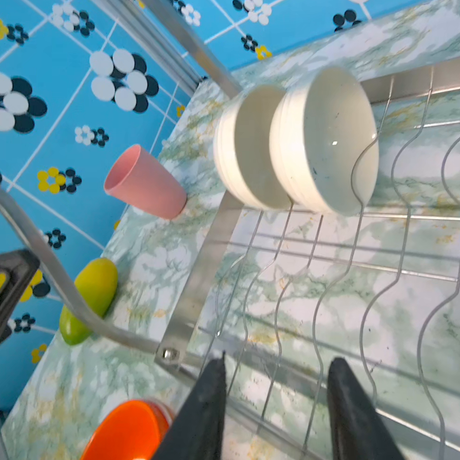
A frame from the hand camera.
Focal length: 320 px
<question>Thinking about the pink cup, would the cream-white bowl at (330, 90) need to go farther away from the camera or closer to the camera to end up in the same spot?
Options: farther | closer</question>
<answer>farther</answer>
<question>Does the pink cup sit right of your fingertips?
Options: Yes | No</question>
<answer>No</answer>
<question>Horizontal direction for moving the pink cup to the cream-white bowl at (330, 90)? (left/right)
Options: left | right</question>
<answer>right</answer>
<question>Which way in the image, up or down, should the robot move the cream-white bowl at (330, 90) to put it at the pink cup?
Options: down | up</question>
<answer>down</answer>
